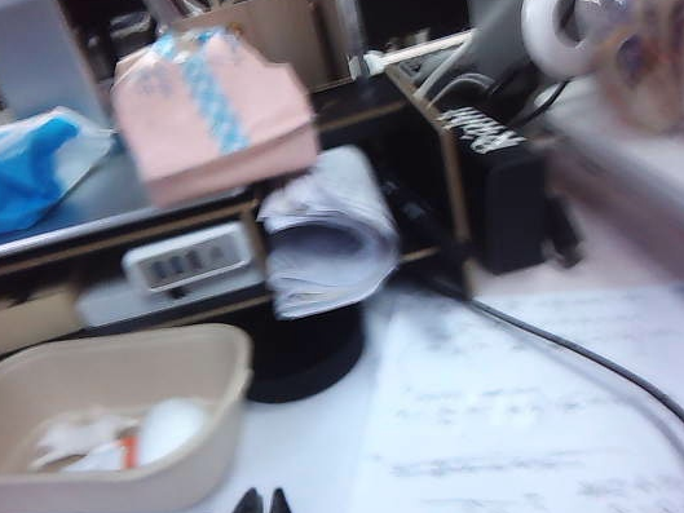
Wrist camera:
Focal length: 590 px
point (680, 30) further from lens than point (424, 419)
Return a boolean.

true

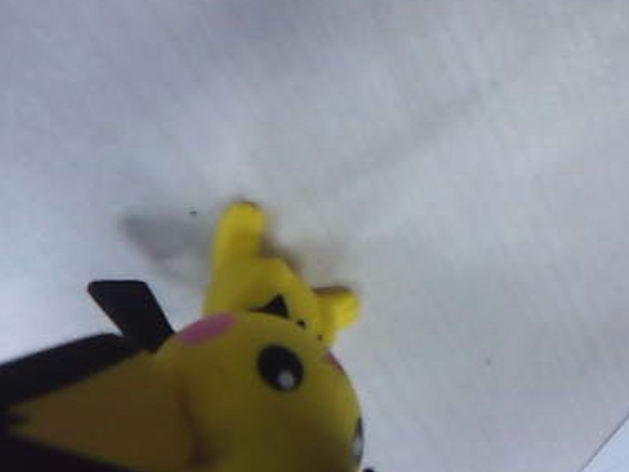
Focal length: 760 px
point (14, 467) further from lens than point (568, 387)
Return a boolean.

false

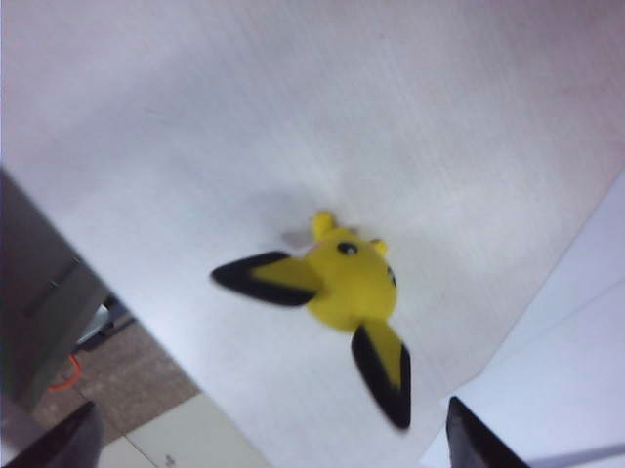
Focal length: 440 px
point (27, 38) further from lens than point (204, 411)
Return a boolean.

false

